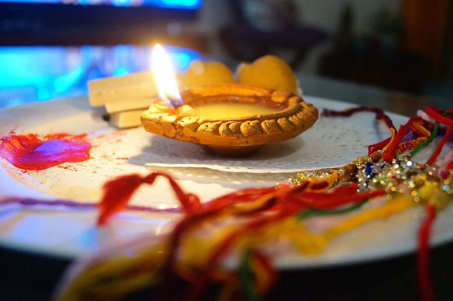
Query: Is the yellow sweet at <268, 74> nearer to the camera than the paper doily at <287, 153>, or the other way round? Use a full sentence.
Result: In the comparison between the paper doily at <287, 153> and the yellow sweet at <268, 74>, the closer to the camera is the paper doily.
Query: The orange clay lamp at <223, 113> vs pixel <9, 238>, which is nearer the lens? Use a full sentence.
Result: Of the two, the orange clay lamp at <223, 113> and pixel <9, 238>, the one nearest the camera is pixel <9, 238>.
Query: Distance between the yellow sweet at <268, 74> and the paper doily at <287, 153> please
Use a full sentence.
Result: A straight line from the yellow sweet at <268, 74> to the paper doily at <287, 153> would be 6.8 cm long.
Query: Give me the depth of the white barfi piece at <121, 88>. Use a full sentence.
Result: The white barfi piece at <121, 88> lies at roughly 33.2 cm from the camera.
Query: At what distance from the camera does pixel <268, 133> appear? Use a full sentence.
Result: The camera is separated from pixel <268, 133> by 27.0 cm.
